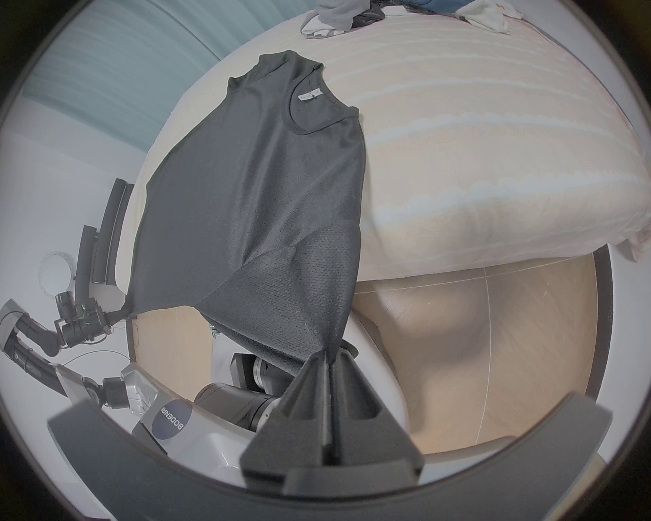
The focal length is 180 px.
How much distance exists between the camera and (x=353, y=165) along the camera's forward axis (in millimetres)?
137

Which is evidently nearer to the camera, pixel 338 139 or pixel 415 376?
pixel 338 139

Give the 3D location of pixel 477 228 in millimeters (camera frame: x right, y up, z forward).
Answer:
(133, 28, 123)

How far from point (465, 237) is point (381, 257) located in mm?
82

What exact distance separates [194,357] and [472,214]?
1.296m

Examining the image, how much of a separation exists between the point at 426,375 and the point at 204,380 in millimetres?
1102

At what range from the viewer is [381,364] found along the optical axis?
0.950 ft

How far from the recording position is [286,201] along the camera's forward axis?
0.541ft

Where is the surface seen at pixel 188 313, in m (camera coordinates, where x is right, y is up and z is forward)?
(-0.850, -0.326, 0.896)

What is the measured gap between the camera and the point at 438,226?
0.428 ft

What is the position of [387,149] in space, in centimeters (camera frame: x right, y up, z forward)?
(5.6, 10.1, 13.8)

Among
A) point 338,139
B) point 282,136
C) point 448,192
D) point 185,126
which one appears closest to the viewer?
point 448,192

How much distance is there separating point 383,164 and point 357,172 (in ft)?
0.088

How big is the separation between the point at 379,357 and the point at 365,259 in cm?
22.2

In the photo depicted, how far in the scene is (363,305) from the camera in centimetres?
53.3

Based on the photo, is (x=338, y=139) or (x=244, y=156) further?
(x=244, y=156)

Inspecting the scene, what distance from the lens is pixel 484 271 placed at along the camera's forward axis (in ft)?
1.357

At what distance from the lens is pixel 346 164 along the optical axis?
137 mm

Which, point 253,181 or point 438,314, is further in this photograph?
point 438,314

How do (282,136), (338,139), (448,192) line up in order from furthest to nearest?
(282,136)
(338,139)
(448,192)

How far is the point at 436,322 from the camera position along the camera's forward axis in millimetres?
443

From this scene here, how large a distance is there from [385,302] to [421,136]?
46.1 cm

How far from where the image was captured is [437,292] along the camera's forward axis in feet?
1.512
